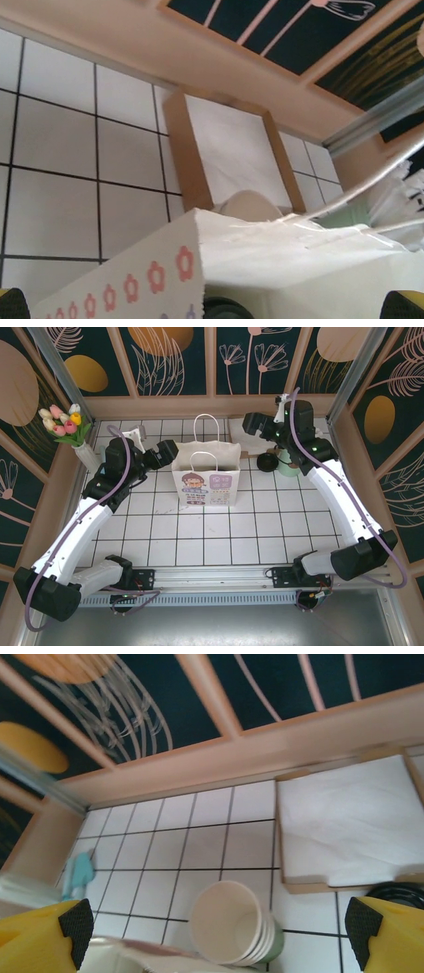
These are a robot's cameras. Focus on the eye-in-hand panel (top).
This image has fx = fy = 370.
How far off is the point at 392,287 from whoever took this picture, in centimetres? I'd estimate 27.2 centimetres.
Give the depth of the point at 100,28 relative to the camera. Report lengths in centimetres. Roughly 54.0 centimetres from the viewpoint.
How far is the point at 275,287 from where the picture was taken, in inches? It's 14.0 inches away.
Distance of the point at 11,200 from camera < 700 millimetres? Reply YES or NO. YES
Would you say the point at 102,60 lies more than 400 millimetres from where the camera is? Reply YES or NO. YES
